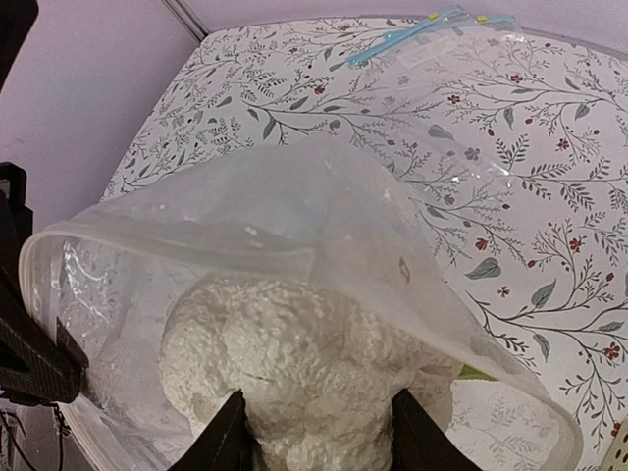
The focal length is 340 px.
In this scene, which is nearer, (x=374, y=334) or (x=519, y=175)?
(x=374, y=334)

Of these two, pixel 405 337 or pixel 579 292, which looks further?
pixel 579 292

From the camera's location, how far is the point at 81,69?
492 mm

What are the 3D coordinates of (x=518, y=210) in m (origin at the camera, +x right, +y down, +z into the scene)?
(0.196, -0.023, 0.283)

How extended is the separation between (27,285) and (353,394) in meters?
0.095

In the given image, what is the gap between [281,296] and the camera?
0.282 feet

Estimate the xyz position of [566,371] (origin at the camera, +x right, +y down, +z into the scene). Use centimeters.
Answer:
(21.7, 11.9, 21.6)

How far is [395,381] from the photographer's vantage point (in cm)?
8.5

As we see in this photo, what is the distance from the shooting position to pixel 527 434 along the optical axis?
21.1cm

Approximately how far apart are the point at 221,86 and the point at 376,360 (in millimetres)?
570

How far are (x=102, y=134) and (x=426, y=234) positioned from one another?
2.121ft

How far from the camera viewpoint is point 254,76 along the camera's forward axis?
1.677 ft

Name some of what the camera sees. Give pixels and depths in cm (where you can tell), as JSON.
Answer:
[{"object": "cauliflower", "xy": [294, 363], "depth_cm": 7.8}, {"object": "zip-top bag", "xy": [294, 206]}]

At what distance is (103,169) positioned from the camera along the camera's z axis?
604mm

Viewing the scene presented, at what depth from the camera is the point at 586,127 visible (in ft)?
0.907

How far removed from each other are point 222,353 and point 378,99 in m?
0.383

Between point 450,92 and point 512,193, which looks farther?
point 450,92

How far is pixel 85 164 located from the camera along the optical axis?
565 millimetres
